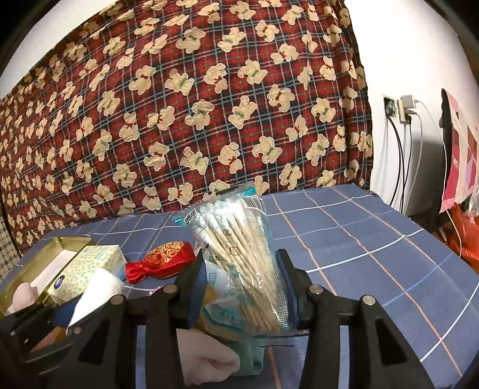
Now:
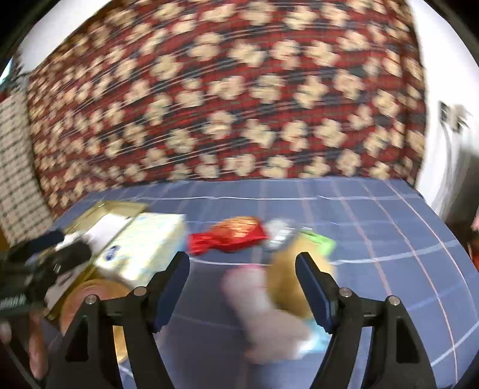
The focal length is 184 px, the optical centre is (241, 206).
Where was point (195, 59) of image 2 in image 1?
[133, 93]
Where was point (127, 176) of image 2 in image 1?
[82, 213]
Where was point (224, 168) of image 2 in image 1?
[168, 198]
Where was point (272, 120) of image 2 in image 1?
[207, 146]
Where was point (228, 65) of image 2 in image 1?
[162, 96]
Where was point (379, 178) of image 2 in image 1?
[326, 186]
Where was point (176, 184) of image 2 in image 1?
[124, 218]
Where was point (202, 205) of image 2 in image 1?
[145, 236]
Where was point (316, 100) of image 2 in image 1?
[249, 119]
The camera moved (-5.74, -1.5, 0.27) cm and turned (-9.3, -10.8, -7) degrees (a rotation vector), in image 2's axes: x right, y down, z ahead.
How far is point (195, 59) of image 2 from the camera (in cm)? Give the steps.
In image 1: (133, 93)
Lens distortion: too large to triangulate
Estimated depth ~ 31.8 cm
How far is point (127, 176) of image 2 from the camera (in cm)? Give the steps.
In image 1: (82, 213)
Lens distortion: too large to triangulate
Estimated depth ~ 52.3 cm
